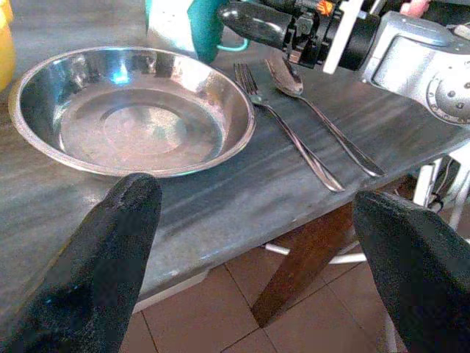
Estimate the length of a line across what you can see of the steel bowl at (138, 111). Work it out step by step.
Actual size ~ 15.8 cm
Edge pixels: (8, 107), (254, 115)
Size in pixels = sqrt((254 - 8)**2 + (115 - 107)**2) = 246 px
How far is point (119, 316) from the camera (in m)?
0.069
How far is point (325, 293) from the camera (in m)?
0.950
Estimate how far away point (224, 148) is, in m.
0.222
